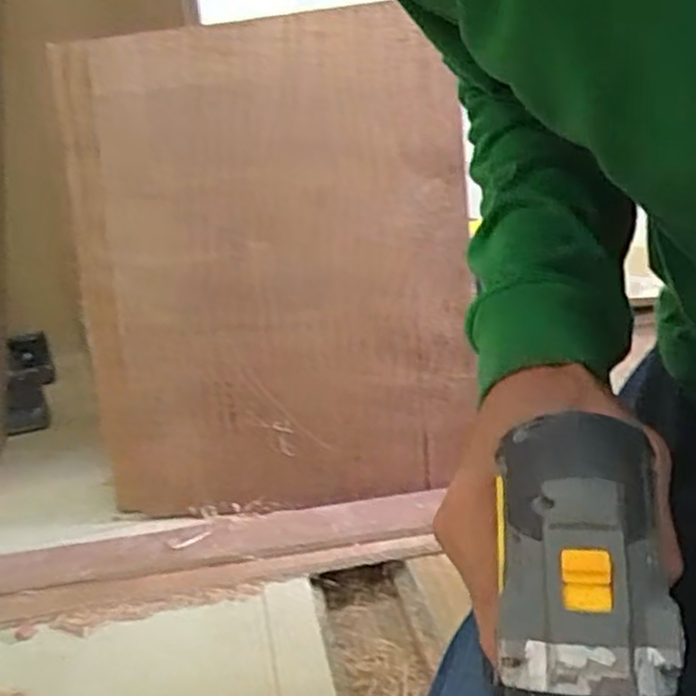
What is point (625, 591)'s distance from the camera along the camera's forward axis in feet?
0.739

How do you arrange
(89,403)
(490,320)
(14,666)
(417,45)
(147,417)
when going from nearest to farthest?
1. (490,320)
2. (14,666)
3. (417,45)
4. (147,417)
5. (89,403)

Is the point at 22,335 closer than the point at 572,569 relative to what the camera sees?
No

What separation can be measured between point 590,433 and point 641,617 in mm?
56

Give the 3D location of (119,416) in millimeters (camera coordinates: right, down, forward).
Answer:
(-269, 80, 914)

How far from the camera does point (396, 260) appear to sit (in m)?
0.862

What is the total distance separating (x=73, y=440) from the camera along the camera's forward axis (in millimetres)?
1219

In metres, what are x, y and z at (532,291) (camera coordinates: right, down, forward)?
(0.085, -0.026, 0.357)

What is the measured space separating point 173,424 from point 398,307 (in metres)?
0.297

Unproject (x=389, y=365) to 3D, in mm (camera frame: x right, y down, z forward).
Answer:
(47, 19, 878)

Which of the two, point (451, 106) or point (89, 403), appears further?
point (89, 403)

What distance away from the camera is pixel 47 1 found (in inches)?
44.29

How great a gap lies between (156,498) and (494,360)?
662 millimetres

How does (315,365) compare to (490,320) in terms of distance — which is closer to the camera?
(490,320)

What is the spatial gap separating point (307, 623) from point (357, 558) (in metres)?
0.098

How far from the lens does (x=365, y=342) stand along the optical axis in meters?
0.877

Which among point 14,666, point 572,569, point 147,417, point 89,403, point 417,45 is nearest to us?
point 572,569

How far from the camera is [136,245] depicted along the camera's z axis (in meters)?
0.866

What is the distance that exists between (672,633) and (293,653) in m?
0.529

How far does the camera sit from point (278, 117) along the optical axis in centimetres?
84.1

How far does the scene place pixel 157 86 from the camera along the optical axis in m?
0.859

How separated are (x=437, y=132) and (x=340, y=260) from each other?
0.174 meters

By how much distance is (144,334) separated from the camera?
892 mm
